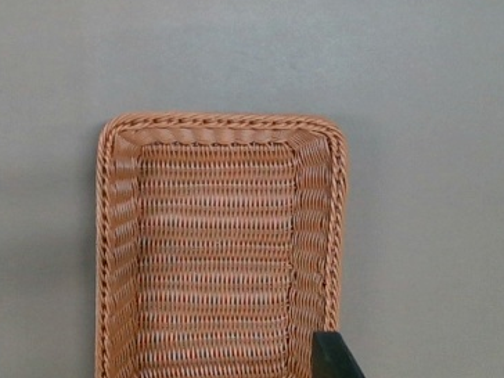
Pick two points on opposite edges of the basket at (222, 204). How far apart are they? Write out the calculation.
Actual size ≈ 23.7 cm
Opposite edges: (98, 278), (338, 280)
Size in the image = √((338 − 98)² + (280 − 278)²) = 240 px
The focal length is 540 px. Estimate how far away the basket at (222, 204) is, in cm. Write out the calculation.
Distance = focal length × actual size ÷ size in the image = 540 × 23.7 ÷ 240 = 53.3 cm
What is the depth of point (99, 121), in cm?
57.0
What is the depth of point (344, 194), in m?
0.515
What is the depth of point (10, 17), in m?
0.557
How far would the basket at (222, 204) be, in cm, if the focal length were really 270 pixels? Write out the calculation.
Distance = focal length × actual size ÷ size in the image = 270 × 23.7 ÷ 240 = 26.7 cm
